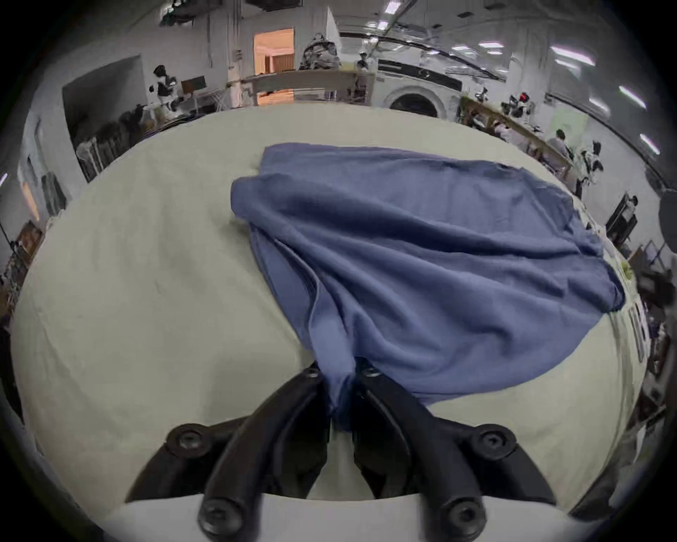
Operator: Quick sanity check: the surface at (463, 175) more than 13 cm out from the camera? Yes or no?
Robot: Yes
